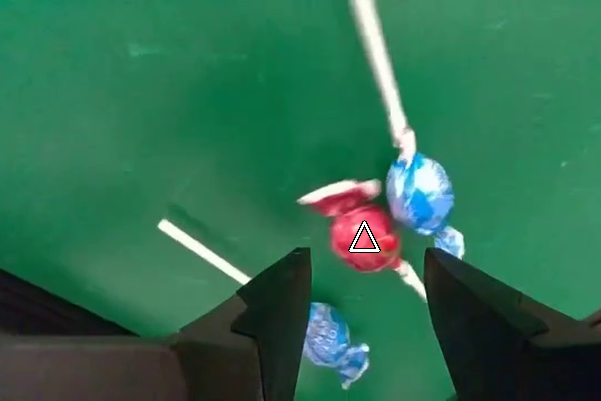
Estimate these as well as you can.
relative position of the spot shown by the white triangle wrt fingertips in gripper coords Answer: Left: 0.002m, up: 0.007m and forward: 0.006m
